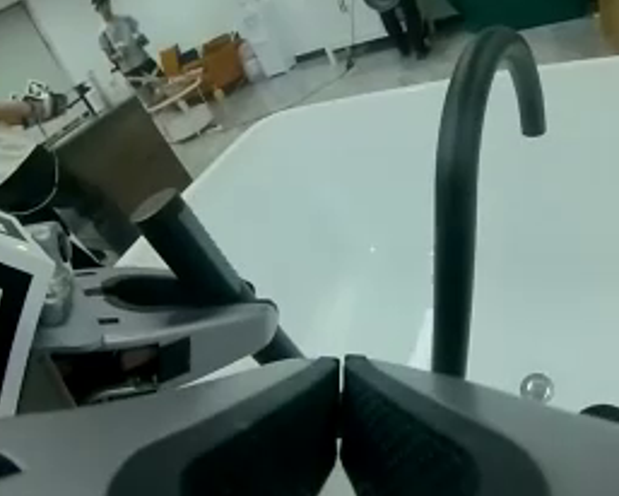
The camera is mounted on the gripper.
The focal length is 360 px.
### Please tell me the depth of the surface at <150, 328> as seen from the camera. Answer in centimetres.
16.6 centimetres.

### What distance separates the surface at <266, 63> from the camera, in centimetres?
378.3 centimetres.

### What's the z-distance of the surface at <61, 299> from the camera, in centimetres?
15.3 centimetres.

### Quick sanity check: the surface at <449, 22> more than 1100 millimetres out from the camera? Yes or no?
Yes.

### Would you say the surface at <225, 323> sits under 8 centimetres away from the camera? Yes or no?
No.

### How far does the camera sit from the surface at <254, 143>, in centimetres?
95.8 centimetres.

